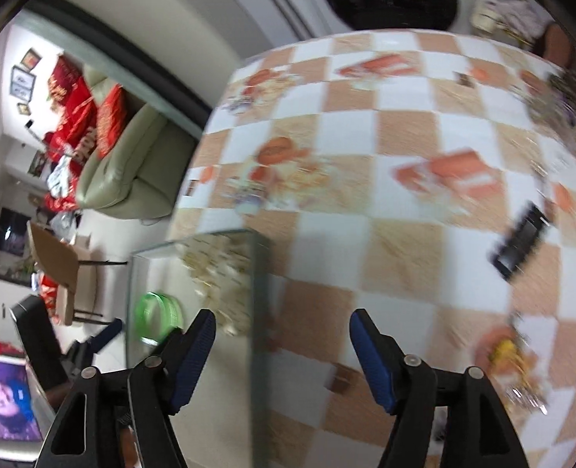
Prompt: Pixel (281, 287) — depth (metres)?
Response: I'd estimate 0.214 metres.

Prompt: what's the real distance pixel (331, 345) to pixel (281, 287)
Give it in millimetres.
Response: 69 millimetres

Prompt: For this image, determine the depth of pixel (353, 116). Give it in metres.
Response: Pixel (353, 116) sits about 0.235 metres away.

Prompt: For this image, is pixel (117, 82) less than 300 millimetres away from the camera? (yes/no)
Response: No

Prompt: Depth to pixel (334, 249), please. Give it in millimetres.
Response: Roughly 203 millimetres from the viewpoint.

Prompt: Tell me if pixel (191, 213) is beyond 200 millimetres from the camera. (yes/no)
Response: Yes

